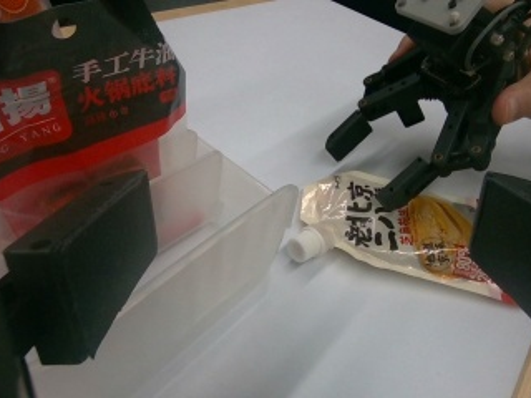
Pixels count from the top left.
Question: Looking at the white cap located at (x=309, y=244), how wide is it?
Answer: About 23 mm, judging by the image.

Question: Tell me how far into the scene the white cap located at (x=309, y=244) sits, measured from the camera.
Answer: Approximately 224 mm.

